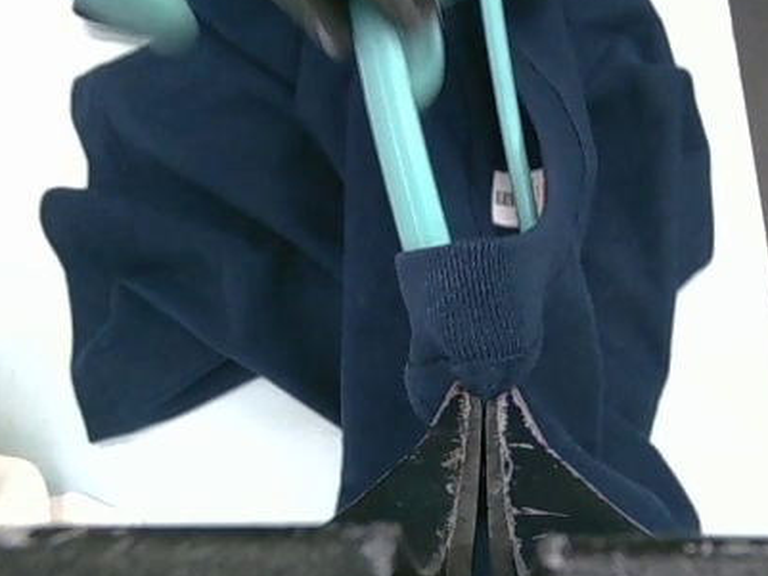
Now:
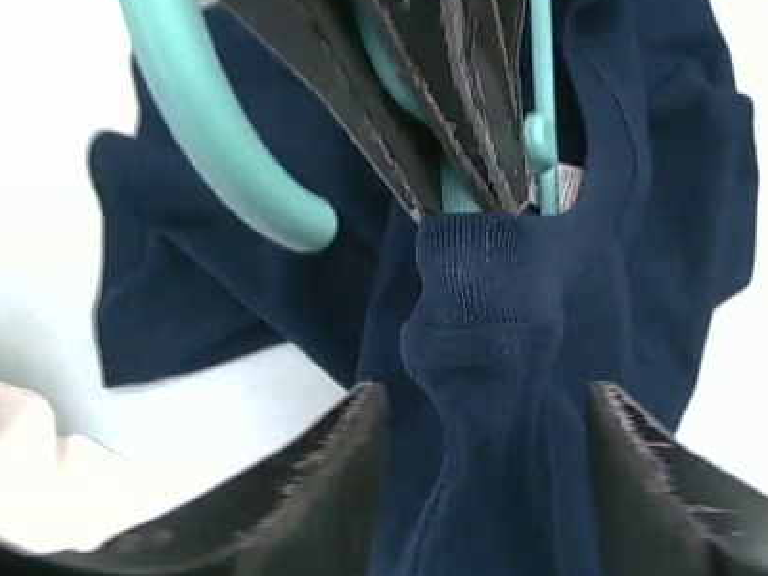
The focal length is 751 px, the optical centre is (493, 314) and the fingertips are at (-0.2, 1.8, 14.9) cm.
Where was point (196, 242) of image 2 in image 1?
[157, 288]
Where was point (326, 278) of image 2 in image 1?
[289, 310]
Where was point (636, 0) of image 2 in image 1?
out of view
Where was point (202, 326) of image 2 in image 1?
[175, 372]
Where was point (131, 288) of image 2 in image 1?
[102, 342]
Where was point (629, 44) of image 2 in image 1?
[558, 29]
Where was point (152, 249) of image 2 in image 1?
[116, 301]
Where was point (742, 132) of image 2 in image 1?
[684, 108]
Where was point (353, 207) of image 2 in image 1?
[307, 236]
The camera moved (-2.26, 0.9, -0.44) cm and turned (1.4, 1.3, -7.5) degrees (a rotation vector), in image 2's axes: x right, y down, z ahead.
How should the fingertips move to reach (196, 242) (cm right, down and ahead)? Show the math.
Match in image 1: (157, 288)
Lens distortion: small
Without the rotation = (157, 288) rotated by (-1.4, -1.3, 7.5) degrees = (142, 261)
Disparity in x = 142 − 196 = -54 px
Pixels from centre = 142 − 493 = -351 px
Depth = (focal length × move right − pixels from centre × move ahead) / disparity = (751 × (-2.26) − (-351) × (-0.44)) / (-54) = (-1697.26 − 154.44) / (-54) = -1851.7 / (-54) = 34.3 cm
Right of the camera = (x − centre x) × depth / focal length = (196 − 493) × 34.3 / 751 = -13.6 cm
Down from the camera = (y − centre y) × depth / focal length = (242 − 314) × 34.3 / 751 = -3.3 cm
From the fingertips = (right, down, depth) − fingertips = (-13.6, -3.3, 34.3) − (-0.2, 1.8, 14.9) = (-13.4, -5.1, 19.4) cm
Between the fingers? no
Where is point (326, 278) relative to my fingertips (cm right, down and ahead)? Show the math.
Match in image 1: (289, 310)
Lens distortion: small
Without the rotation = (289, 310) rotated by (-1.4, -1.3, 7.5) degrees = (272, 300)
Disparity in x = 272 − 326 = -54 px
Pixels from centre = 272 − 493 = -221 px
Depth = (focal length × move right − pixels from centre × move ahead) / disparity = (751 × (-2.26) − (-221) × (-0.44)) / (-54) = (-1697.26 − 97.24) / (-54) = -1794.5 / (-54) = 33.2 cm
Right of the camera = (x − centre x) × depth / focal length = (326 − 493) × 33.2 / 751 = -7.4 cm
Down from the camera = (y − centre y) × depth / focal length = (278 − 314) × 33.2 / 751 = -1.6 cm
From the fingertips = (right, down, depth) − fingertips = (-7.4, -1.6, 33.2) − (-0.2, 1.8, 14.9) = (-7.2, -3.4, 18.3) cm
Between the fingers? no
